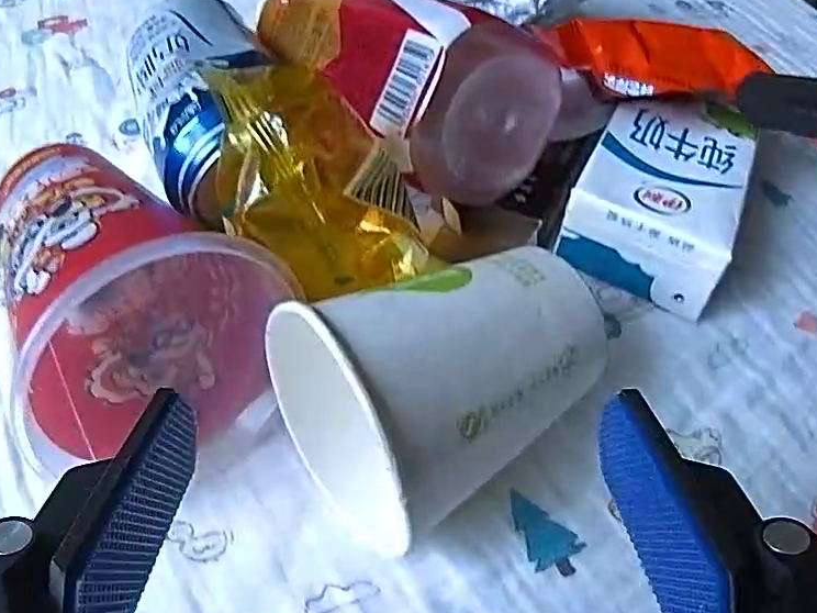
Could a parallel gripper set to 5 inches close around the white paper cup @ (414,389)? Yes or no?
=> Yes.
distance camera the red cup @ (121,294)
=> 6.4 inches.
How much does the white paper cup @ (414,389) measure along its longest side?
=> 3.8 inches.
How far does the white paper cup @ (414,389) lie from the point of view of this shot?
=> 6.2 inches.
